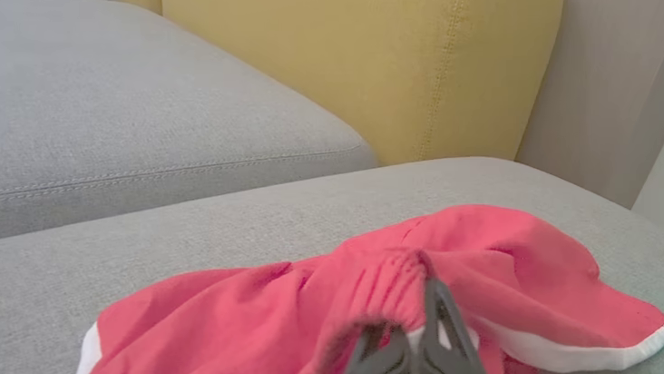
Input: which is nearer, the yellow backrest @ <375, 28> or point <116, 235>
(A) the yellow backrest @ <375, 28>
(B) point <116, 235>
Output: (B) point <116, 235>
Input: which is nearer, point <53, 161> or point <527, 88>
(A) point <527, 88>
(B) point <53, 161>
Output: (B) point <53, 161>
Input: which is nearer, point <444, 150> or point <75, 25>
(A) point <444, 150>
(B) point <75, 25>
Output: (A) point <444, 150>
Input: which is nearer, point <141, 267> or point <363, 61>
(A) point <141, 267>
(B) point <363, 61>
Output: (A) point <141, 267>
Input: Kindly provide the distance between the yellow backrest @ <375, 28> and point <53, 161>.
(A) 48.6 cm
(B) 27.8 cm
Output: (A) 48.6 cm
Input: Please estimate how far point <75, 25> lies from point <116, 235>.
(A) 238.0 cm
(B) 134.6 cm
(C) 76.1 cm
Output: (C) 76.1 cm
